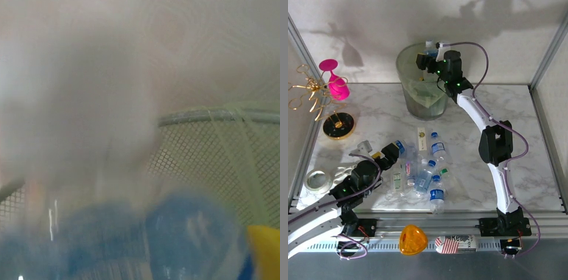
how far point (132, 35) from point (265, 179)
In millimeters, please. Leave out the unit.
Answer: 133
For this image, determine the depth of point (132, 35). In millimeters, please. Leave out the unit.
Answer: 208
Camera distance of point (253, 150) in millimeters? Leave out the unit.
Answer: 185
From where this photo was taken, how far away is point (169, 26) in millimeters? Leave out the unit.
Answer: 194
